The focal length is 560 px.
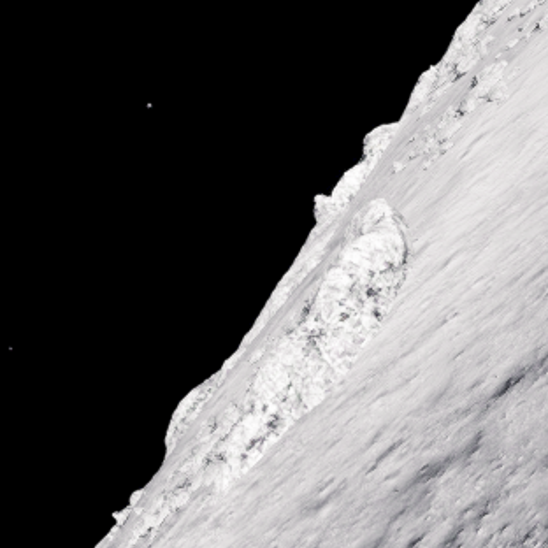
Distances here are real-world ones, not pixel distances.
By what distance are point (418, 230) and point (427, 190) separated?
149 inches

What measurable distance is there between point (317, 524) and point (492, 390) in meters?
5.06

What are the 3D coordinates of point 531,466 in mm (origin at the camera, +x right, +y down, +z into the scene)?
(3702, 2760, 7461)

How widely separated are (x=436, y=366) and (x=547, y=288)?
10.7ft

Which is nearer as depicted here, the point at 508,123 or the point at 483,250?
the point at 483,250

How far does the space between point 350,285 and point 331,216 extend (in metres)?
23.6

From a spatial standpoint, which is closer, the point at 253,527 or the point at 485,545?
the point at 485,545

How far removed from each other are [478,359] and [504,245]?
19.2 feet

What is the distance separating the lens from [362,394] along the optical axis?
16.4 m

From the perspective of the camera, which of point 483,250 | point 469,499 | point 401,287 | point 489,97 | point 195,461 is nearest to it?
point 469,499

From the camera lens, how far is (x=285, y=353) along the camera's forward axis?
65.4 feet

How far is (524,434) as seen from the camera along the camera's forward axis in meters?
8.30

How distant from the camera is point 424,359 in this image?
14753 mm

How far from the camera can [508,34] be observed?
39.4 meters

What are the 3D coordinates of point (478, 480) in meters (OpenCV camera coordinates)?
(3.26, 3.28, 8.32)

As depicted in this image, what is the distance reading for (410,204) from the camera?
27441mm

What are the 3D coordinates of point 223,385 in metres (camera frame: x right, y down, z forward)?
(-2.70, 6.48, 31.96)

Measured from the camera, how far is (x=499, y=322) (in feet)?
41.8

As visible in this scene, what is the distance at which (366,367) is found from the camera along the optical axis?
58.5 ft

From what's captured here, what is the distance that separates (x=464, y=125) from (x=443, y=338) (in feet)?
62.1

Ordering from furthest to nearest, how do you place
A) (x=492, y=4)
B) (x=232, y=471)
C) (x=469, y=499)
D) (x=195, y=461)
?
(x=492, y=4) → (x=195, y=461) → (x=232, y=471) → (x=469, y=499)

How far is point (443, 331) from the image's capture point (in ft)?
49.9

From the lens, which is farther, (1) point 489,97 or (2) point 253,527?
(1) point 489,97
